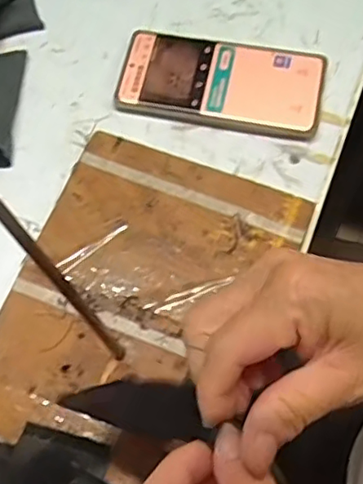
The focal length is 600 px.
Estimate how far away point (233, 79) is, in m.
0.468
